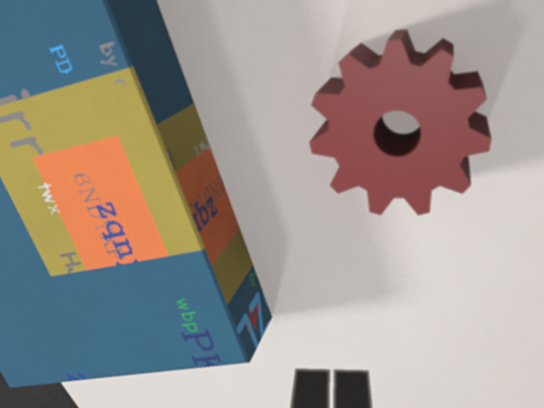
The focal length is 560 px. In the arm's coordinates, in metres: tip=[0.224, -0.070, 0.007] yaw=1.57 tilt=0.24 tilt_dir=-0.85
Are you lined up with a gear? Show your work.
Gear: pixel (388, 150)
Spot straight below the gripper: (376, 230)
Error right in the picture ≈ 0.004 m
Error up in the picture ≈ 0.032 m
Picture right, in the arm's axes = (cos(yaw), sin(yaw)) = (cos(1.57), sin(1.57)) = (0.001, 1.000)
Picture up, in the arm's axes = (-sin(yaw), cos(yaw)) = (-1.000, 0.001)
Move = error right × picture right + error up × picture up = 0.004 × (0.001, 1.000) + 0.032 × (-1.000, 0.001) = (-0.032, 0.004) m
Goal = tip + move = (0.224, -0.070) + (-0.032, 0.004) = (0.192, -0.066) m
Distance to move = √((-0.032)² + 0.004²) = 0.032 m
Lined up (within 0.02 m)? 0.032 ≥ 0.02, so no
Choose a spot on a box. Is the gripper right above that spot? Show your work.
Box: pixel (94, 199)
Spot straight below the gripper: (376, 230)
Error right in the picture ≈ -0.078 m
Error up in the picture ≈ 0.015 m
Picture right, in the arm's axes = (cos(yaw), sin(yaw)) = (cos(1.57), sin(1.57)) = (0.001, 1.000)
Picture up, in the arm's axes = (-sin(yaw), cos(yaw)) = (-1.000, 0.001)
Move = error right × picture right + error up × picture up = -0.078 × (0.001, 1.000) + 0.015 × (-1.000, 0.001) = (-0.015, -0.078) m
Goal = tip + move = (0.224, -0.070) + (-0.015, -0.078) = (0.209, -0.148) m
Distance to move = √((-0.015)² + (-0.078)²) = 0.079 m
Lined up (within 0.02 m)? 0.079 ≥ 0.02, so no
